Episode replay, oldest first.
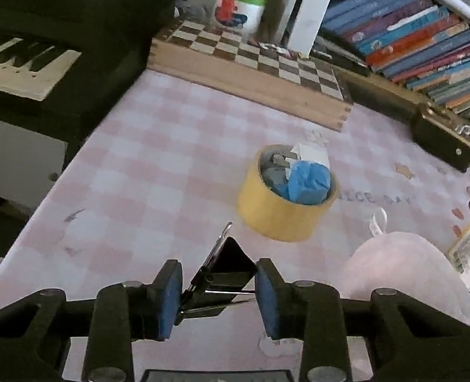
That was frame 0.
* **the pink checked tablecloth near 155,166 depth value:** 0.338m
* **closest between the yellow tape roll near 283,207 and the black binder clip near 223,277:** the black binder clip
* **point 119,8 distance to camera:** 0.493m
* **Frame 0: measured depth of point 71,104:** 0.355m
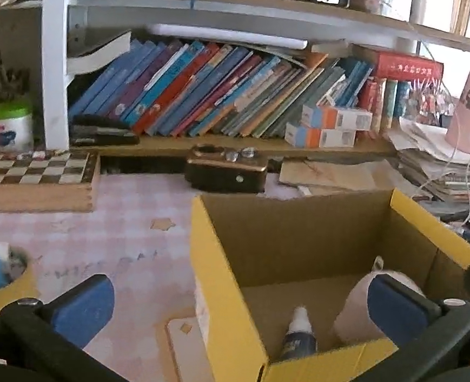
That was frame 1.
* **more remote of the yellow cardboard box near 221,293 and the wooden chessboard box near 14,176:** the wooden chessboard box
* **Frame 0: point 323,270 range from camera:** 0.305m
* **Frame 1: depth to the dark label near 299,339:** 0.327m
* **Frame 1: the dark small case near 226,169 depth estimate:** 0.647m
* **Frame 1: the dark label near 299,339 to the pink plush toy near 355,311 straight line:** 0.054m
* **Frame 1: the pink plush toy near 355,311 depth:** 0.324m
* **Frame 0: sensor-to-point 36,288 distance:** 0.213m
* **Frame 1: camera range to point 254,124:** 0.824m
